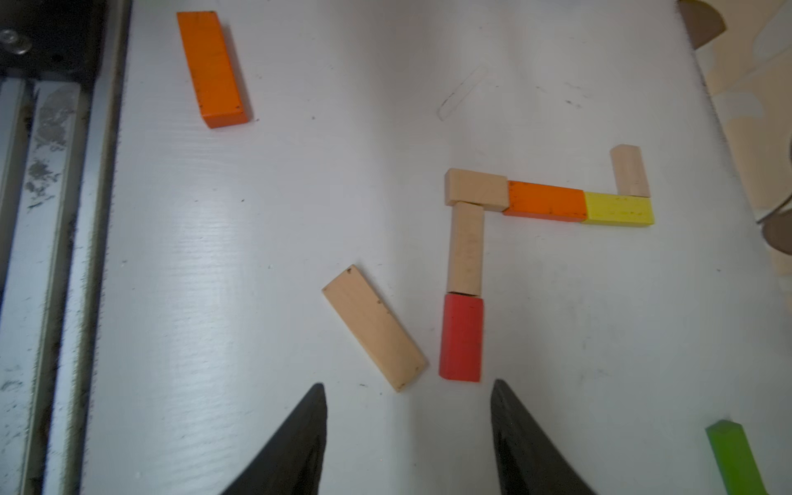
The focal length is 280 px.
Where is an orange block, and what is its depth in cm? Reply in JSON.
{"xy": [213, 79], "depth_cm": 22.0}
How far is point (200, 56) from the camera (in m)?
0.22
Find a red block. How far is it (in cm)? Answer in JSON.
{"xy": [463, 312], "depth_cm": 22.9}
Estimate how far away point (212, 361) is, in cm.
18.8
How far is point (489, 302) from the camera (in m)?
0.25
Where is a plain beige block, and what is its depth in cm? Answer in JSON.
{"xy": [477, 188], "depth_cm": 26.0}
